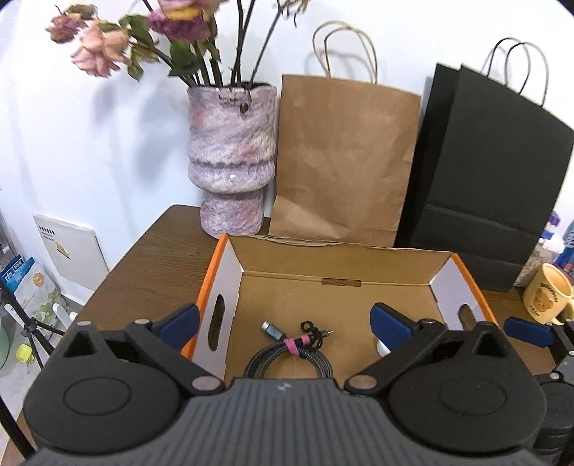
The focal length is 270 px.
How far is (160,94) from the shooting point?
0.413 m

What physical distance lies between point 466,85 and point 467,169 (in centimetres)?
11.5

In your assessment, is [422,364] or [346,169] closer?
[422,364]

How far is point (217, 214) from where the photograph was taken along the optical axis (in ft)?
1.329

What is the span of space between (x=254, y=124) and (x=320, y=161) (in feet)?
0.372

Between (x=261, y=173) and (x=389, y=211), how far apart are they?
0.201 metres

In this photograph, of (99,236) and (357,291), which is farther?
(99,236)

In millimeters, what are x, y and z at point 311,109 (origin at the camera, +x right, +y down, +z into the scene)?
(38, -187, 351)

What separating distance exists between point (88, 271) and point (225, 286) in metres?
0.817

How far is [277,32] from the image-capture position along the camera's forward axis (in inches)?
12.84

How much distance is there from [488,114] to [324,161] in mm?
252

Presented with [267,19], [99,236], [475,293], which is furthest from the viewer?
[99,236]

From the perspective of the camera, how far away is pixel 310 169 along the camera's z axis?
1.288 ft

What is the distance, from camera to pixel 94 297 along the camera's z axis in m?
0.304

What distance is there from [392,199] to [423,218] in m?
0.059

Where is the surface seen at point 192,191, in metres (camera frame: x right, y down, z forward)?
(-0.193, -0.100, 0.526)

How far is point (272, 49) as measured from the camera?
1.130 feet

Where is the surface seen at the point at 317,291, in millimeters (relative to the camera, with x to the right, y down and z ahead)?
(43, 71, 358)

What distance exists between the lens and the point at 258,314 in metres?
0.320

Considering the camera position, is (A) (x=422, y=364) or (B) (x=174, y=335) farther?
(B) (x=174, y=335)

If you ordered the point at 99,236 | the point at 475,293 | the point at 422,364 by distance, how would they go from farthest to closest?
1. the point at 99,236
2. the point at 475,293
3. the point at 422,364

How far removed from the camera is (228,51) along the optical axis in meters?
0.352

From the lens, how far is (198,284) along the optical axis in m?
0.352
